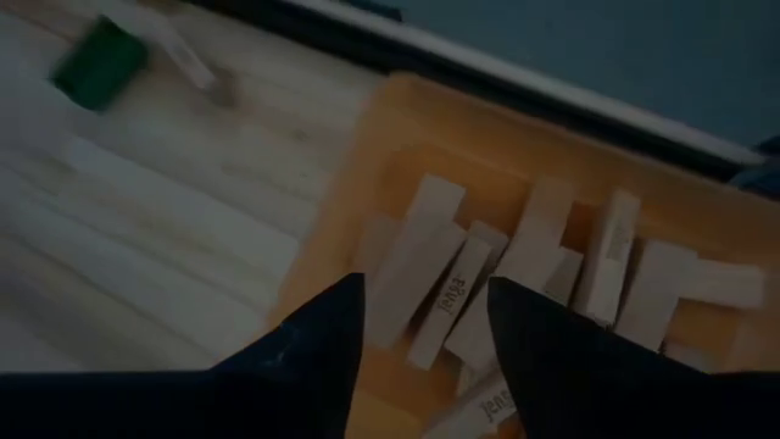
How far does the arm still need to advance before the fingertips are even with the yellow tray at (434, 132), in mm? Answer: 161 millimetres
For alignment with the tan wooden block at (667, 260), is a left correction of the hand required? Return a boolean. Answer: false
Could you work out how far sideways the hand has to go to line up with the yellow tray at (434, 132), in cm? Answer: right by 1.5 centimetres
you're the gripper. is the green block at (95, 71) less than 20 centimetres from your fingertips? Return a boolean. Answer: false
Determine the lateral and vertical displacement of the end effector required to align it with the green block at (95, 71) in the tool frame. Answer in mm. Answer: left by 229 millimetres, up by 58 millimetres
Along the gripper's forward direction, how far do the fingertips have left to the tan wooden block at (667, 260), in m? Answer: 0.096 metres
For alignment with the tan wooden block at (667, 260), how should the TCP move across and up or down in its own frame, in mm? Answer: right by 137 millimetres, down by 38 millimetres
